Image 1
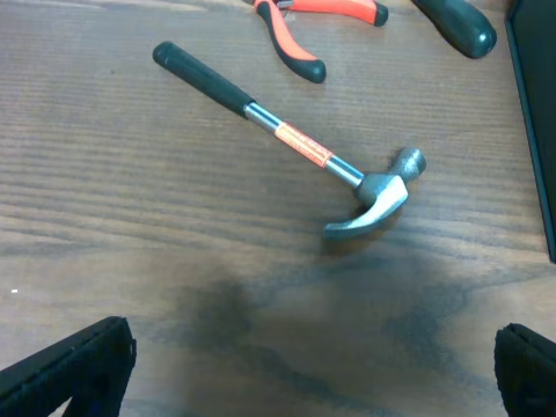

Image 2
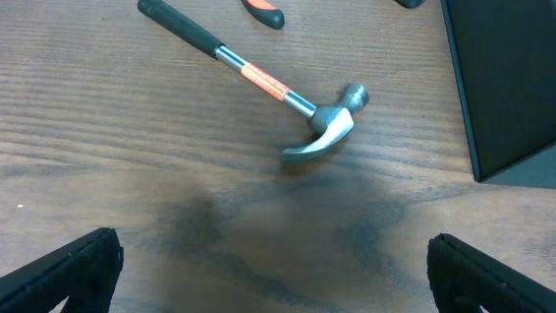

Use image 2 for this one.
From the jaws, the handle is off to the left as seen in the photo.
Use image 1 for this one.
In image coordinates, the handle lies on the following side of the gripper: left.
